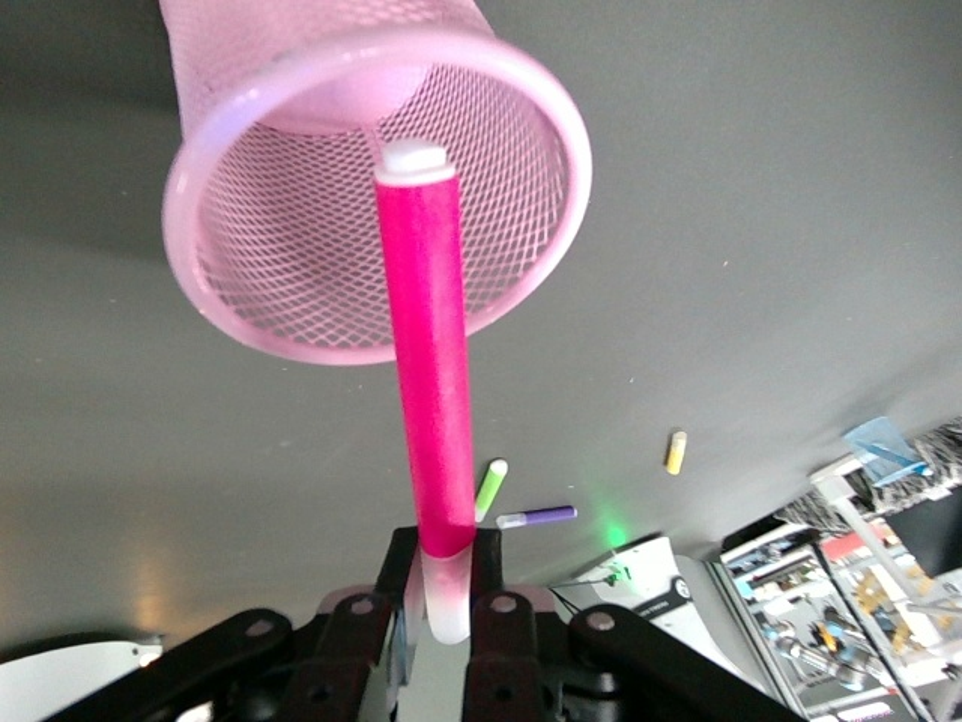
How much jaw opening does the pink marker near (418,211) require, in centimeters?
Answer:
1.4 centimeters
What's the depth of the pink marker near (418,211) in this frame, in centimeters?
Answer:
9.7 centimeters
